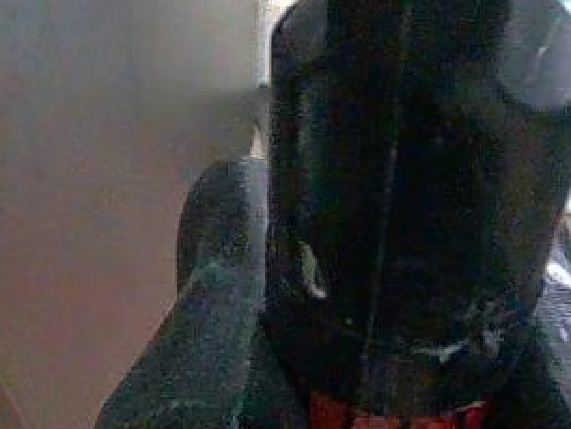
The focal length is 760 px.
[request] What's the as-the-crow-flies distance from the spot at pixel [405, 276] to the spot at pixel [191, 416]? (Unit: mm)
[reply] Approx. 20 millimetres.
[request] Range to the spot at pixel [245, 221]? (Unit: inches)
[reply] Approx. 3.3 inches.
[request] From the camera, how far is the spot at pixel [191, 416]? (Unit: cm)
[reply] Approx. 5.9 centimetres.
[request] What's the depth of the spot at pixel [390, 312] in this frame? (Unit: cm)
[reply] Approx. 5.9 centimetres.
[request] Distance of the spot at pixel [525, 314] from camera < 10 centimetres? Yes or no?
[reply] Yes.
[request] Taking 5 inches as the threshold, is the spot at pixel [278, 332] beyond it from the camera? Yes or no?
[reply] No.
